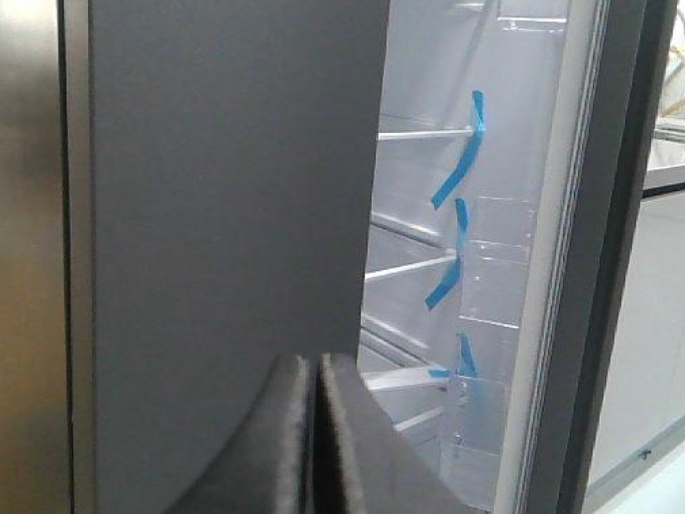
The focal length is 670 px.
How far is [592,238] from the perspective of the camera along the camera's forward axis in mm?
766

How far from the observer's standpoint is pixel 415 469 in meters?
0.08

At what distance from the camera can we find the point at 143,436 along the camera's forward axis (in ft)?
2.09

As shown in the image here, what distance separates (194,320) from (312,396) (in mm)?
552

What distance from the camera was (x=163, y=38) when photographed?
1.764 feet

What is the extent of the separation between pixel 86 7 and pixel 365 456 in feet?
1.67

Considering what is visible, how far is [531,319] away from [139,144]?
1.705ft

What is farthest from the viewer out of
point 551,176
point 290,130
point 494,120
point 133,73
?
point 494,120

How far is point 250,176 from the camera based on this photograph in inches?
24.74

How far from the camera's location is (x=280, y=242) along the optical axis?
2.196 feet

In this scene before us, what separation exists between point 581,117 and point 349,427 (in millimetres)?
728

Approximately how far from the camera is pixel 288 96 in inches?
24.73

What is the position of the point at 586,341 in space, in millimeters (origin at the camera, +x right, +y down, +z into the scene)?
(286, 98, 812)

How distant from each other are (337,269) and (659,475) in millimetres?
1487

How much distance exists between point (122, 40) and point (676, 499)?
173.5 cm

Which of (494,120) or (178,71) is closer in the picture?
(178,71)

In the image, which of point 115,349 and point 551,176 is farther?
point 551,176

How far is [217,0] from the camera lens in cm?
55.9

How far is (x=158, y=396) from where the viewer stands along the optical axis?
63.4 centimetres

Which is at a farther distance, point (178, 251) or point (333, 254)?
point (333, 254)

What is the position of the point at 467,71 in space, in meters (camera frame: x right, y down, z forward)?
(0.186, -0.277, 0.993)

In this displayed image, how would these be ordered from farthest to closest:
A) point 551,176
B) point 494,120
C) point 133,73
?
point 494,120 → point 551,176 → point 133,73

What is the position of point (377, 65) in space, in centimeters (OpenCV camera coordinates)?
(3.6, -19.6, 67.7)
